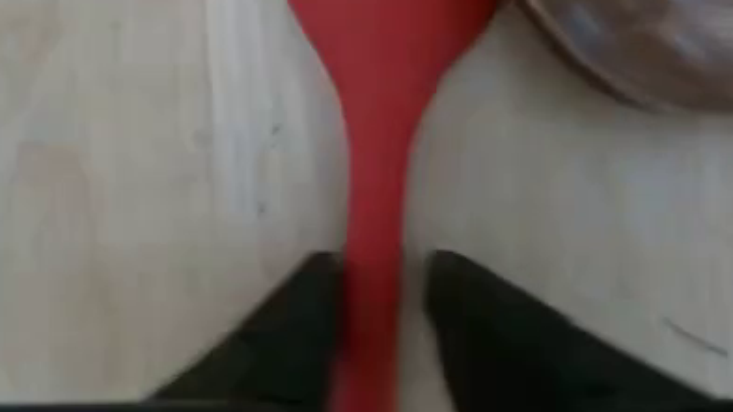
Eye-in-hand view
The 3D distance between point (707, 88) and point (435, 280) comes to 0.04 m.
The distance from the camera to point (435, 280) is 0.08 m.
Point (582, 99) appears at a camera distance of 0.08 m.
